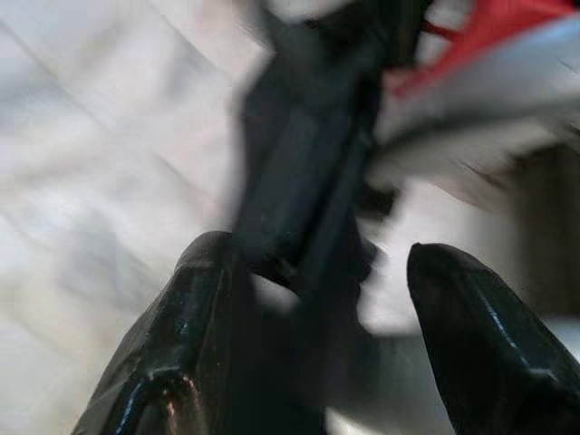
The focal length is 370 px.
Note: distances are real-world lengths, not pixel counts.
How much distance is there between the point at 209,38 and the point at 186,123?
0.26m

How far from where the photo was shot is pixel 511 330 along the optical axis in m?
0.06

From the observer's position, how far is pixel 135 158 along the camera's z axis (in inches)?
33.33

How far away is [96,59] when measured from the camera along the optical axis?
897 mm

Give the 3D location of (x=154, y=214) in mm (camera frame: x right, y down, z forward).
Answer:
(-307, -8, 813)

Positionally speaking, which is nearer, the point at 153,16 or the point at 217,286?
the point at 217,286

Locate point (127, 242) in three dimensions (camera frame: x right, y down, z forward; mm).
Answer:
(-353, 52, 781)

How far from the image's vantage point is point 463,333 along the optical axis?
0.233 ft

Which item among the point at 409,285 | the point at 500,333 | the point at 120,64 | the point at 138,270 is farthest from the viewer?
the point at 120,64

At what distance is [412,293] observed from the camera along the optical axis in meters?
0.10

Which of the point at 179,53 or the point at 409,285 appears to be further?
the point at 179,53

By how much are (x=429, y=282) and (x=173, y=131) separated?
0.88 meters

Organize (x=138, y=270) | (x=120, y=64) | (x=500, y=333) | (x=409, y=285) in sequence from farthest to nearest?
(x=120, y=64), (x=138, y=270), (x=409, y=285), (x=500, y=333)

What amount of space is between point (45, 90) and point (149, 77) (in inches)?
9.33

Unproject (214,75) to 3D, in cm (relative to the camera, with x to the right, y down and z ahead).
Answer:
(-20.2, -36.4, 93.9)

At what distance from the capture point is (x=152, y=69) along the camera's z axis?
0.91 metres

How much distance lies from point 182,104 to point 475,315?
93.5 cm

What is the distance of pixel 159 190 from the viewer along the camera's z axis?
32.80 inches

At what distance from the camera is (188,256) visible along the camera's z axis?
0.08 metres

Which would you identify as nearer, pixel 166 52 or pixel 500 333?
pixel 500 333

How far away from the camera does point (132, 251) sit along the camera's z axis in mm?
777
